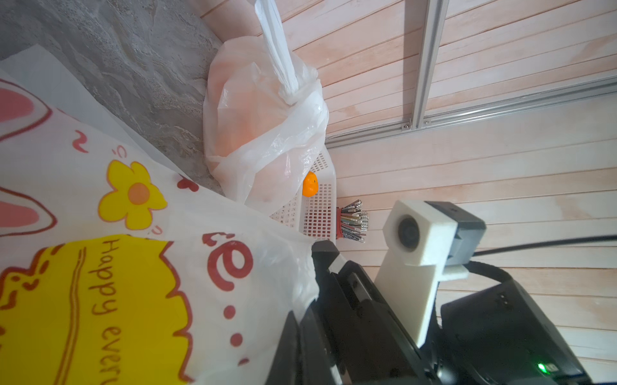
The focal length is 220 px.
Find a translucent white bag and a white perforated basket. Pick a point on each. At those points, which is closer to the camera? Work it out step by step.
Translucent white bag: pixel (264, 105), depth ≈ 29.8 cm
White perforated basket: pixel (309, 214), depth ≈ 63.6 cm
Compare the depths: 29.8 < 63.6
Closer to the camera: translucent white bag
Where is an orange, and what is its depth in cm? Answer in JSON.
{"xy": [309, 185], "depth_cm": 57.8}
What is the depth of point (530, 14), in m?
0.42
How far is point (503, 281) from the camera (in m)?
0.11
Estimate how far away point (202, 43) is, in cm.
36.1
